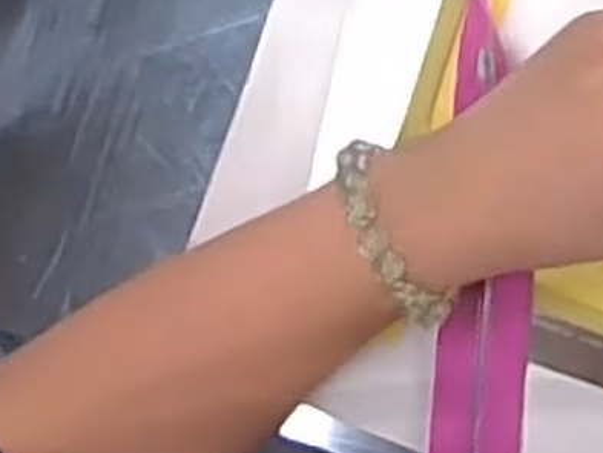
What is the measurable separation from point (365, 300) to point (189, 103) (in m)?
0.110

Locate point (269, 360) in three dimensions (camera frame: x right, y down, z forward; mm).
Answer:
(-10, 42, 386)

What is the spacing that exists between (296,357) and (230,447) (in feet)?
0.120

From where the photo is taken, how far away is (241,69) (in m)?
0.444

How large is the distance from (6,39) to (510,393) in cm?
22.6

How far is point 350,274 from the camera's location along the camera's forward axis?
1.260 feet

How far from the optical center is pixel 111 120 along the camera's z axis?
0.456 metres

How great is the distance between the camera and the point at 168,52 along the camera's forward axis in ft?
1.479

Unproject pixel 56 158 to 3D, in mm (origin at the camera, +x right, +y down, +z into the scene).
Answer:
(-89, -25, 461)

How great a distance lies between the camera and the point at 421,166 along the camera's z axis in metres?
0.371

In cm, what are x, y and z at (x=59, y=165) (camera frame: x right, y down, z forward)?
(-8.8, -2.3, 46.1)

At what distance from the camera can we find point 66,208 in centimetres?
46.0

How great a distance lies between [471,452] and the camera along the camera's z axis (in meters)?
0.427

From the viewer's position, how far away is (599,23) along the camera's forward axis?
0.348 meters

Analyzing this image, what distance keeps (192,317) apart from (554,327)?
5.01 inches

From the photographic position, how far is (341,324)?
1.271 feet
